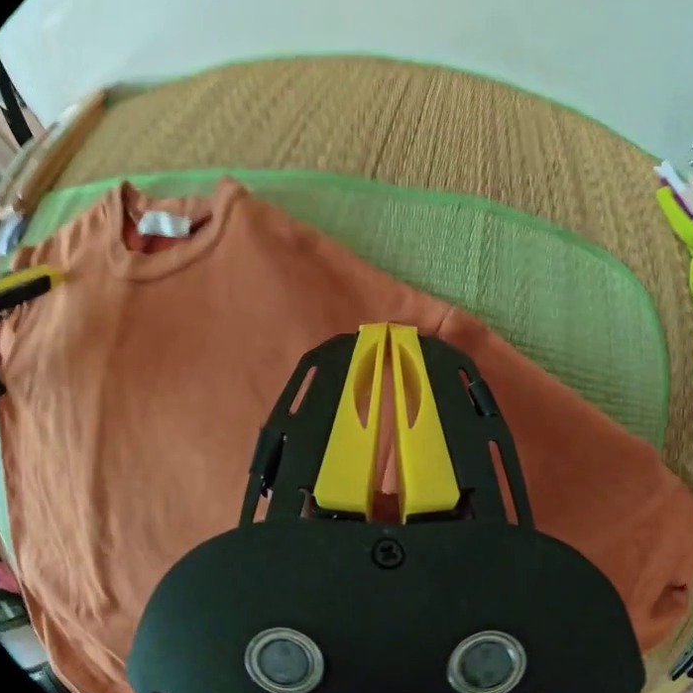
Tell me the distance from the camera to point 410,284. Answer: 19.4 centimeters
Roughly how far is point 250,402 from point 334,304 in the actual scene? Answer: 8.8 centimeters
how far is it point 442,188 to point 410,284 Answer: 10.3 centimeters
